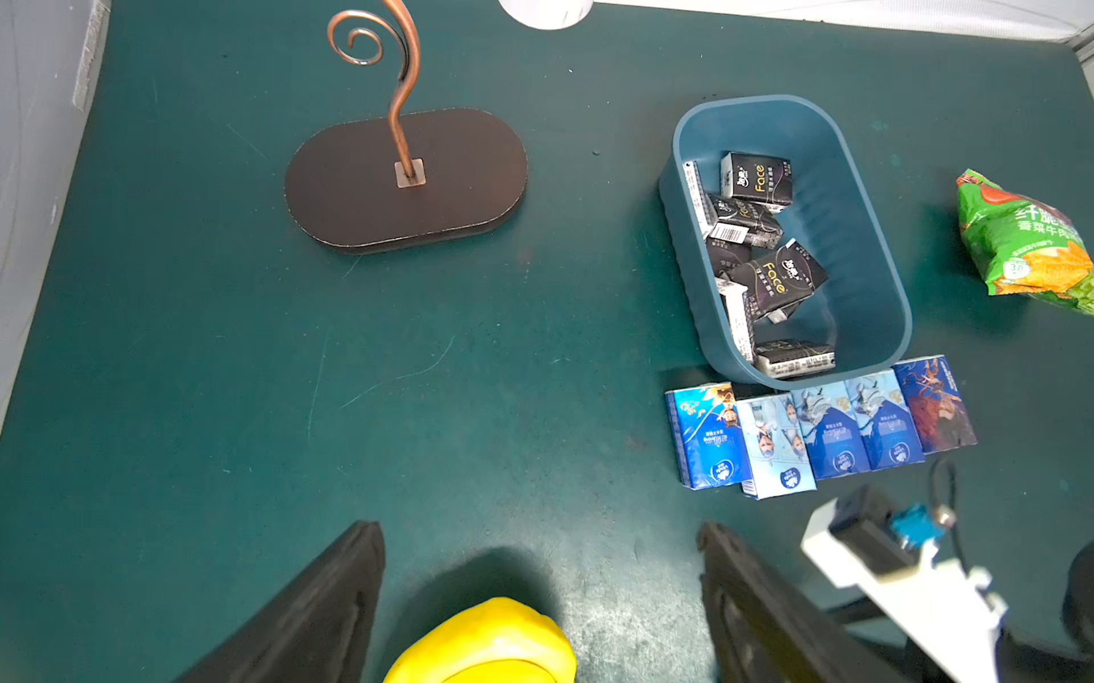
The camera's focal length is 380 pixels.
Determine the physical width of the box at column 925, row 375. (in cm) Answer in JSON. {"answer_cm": 4.7}
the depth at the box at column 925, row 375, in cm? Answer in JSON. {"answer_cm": 33.5}
